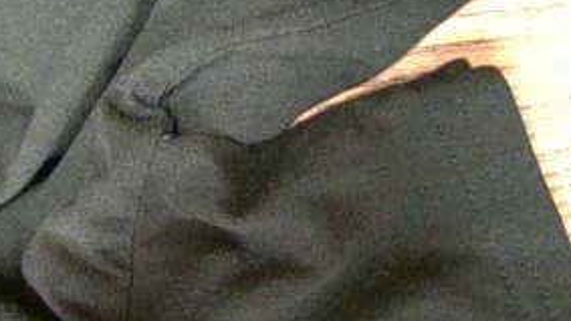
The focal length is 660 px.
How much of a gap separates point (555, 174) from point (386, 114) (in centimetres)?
4.5

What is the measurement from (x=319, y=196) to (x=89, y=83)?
72 mm

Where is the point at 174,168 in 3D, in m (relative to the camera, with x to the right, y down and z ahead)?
(-0.032, 0.002, 0.185)

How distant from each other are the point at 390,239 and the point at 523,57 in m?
0.06

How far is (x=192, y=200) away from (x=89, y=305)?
4.6 centimetres

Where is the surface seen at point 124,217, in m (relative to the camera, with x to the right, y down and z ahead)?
(-0.047, 0.016, 0.187)

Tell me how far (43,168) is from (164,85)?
4.7 cm

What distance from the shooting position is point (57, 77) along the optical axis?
183mm

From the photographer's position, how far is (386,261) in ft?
0.62

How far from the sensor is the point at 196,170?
18.5cm

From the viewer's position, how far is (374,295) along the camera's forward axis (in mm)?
190

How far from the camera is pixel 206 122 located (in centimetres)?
18.3

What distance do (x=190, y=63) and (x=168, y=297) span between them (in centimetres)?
6.9

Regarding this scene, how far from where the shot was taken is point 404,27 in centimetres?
17.4

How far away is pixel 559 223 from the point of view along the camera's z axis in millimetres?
182

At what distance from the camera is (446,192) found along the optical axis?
0.598 ft

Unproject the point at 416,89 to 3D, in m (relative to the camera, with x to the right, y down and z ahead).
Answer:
(0.032, -0.018, 0.177)

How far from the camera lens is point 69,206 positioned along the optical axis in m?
0.19
